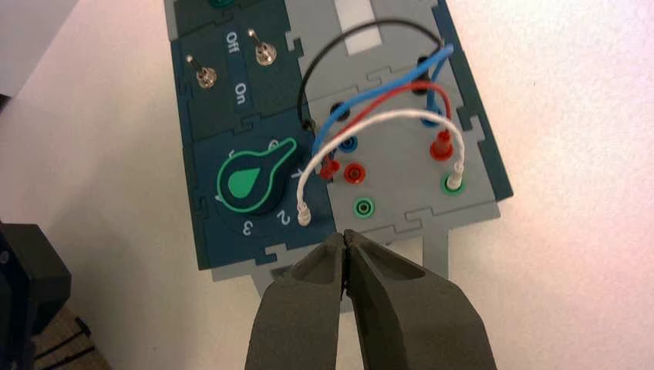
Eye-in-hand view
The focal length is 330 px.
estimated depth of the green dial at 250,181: 0.236 m.
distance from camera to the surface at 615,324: 0.236 m.
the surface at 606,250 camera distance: 0.244 m.
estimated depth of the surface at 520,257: 0.259 m.
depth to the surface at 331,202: 0.224 m.
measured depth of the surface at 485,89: 0.286 m.
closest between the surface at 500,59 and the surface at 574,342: The surface at 574,342.
